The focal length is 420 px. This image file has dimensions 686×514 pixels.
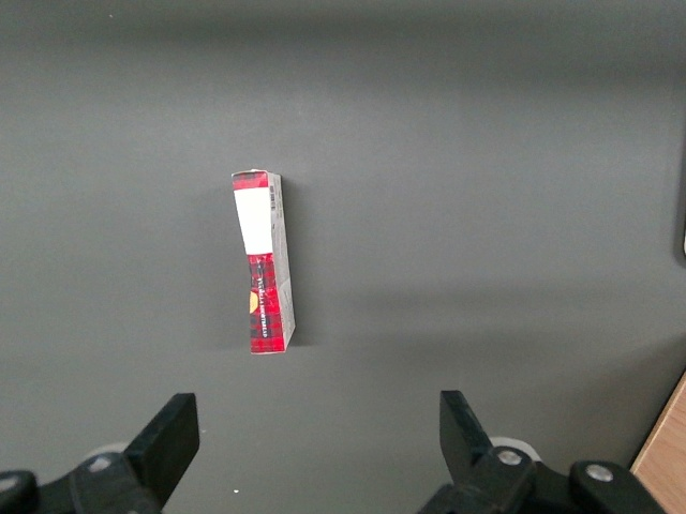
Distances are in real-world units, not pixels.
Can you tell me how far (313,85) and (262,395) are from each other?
1.349 ft

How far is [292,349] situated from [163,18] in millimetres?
438

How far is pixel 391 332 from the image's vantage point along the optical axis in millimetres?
556

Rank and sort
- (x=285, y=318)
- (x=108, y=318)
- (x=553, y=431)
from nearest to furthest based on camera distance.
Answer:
(x=285, y=318), (x=108, y=318), (x=553, y=431)

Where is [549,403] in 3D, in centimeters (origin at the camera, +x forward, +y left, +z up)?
(57.7, -28.4, -19.6)

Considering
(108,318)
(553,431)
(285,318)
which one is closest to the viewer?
(285,318)

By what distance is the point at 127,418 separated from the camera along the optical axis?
0.583 m

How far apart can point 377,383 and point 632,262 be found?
1.220ft

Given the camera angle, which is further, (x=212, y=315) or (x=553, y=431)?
(x=553, y=431)

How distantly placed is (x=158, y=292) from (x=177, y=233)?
84 mm

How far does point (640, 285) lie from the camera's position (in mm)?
545

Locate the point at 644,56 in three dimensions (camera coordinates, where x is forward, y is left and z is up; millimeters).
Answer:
(493, -355, 246)

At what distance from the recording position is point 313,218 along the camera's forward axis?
1.730 feet

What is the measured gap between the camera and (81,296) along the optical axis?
543mm

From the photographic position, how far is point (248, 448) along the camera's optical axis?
58.9cm

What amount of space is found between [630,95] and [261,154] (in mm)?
455

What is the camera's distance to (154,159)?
51.2 centimetres

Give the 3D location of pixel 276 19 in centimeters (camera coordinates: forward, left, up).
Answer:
(48.4, 8.2, 28.5)

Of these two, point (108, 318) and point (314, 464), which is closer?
point (108, 318)

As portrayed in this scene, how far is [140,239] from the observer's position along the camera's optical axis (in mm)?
530

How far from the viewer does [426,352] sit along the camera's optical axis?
56.2cm

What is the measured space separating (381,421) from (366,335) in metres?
0.130

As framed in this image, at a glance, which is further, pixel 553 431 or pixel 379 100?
pixel 553 431
